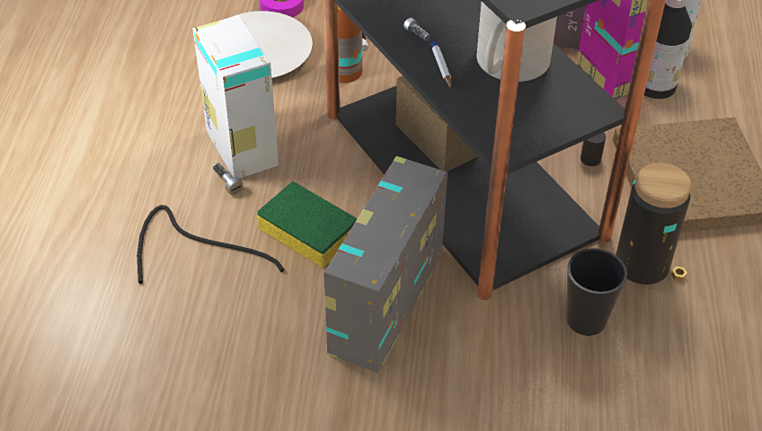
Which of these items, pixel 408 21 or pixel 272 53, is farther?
pixel 272 53

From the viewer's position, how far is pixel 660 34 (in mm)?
1625

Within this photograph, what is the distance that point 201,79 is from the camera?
156.9 centimetres

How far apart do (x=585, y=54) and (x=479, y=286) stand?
46.3 cm

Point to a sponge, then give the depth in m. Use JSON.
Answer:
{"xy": [305, 223], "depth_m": 1.490}

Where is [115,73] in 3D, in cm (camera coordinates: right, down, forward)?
(-38.6, -20.7, 173.1)

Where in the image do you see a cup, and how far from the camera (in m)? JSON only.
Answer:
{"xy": [597, 277], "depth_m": 1.411}

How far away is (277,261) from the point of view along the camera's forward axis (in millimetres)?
1482

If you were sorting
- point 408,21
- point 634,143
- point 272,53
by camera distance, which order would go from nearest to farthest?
point 408,21
point 634,143
point 272,53

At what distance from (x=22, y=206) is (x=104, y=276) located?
17.2 cm

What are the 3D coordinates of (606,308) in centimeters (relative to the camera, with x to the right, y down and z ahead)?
(26.0, 10.7, 137.2)

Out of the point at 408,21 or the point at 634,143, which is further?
the point at 634,143

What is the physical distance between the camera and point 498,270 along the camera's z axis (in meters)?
1.471

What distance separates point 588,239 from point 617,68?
0.288 m

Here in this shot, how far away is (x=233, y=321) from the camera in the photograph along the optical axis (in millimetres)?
1425

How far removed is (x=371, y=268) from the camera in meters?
1.288

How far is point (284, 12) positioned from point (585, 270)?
67.4 cm

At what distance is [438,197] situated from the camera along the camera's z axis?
1.384 m

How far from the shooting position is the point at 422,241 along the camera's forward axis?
1.381 m
